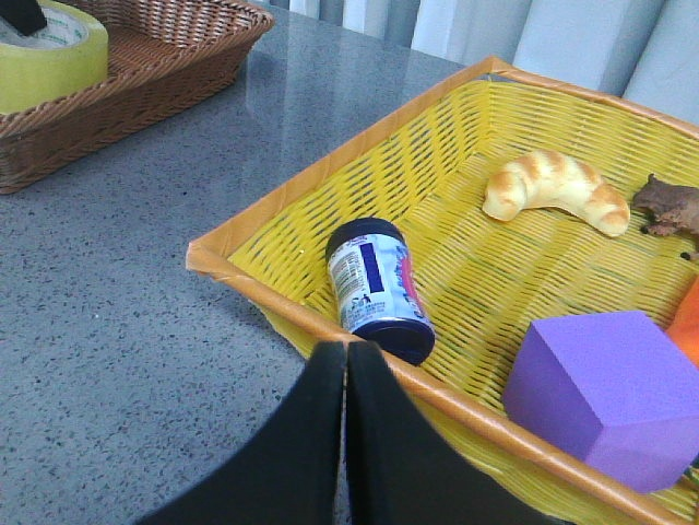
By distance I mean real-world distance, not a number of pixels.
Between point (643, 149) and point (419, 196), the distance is 21 cm.
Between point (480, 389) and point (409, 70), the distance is 44 cm.
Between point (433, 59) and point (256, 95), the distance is 25 cm.
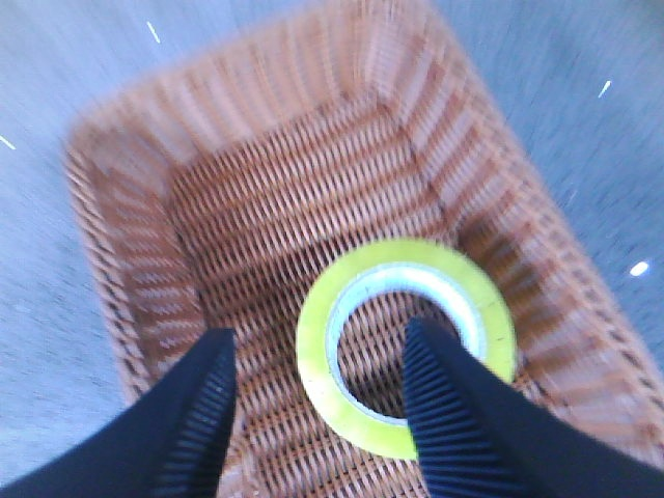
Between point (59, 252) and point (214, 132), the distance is 14 cm.
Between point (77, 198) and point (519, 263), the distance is 26 cm.
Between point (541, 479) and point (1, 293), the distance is 40 cm.
